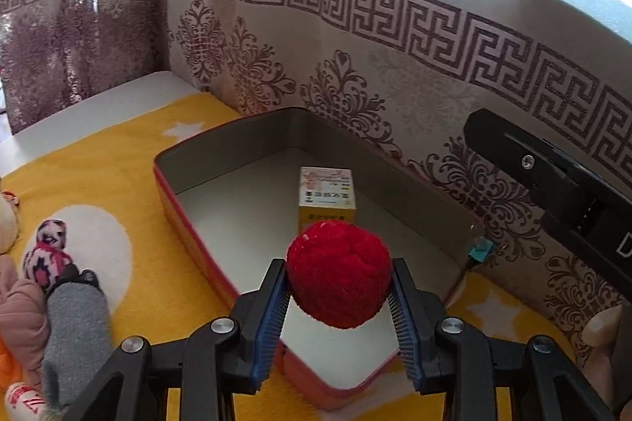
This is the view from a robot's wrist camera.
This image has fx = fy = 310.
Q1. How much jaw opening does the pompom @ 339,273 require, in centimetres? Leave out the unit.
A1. 3.9

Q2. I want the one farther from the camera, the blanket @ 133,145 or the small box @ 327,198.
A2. blanket

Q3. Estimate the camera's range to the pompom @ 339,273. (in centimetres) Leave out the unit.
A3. 9.8

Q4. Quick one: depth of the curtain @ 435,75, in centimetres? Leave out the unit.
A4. 20.2

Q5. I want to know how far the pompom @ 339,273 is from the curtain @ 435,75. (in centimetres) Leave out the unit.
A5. 16.5

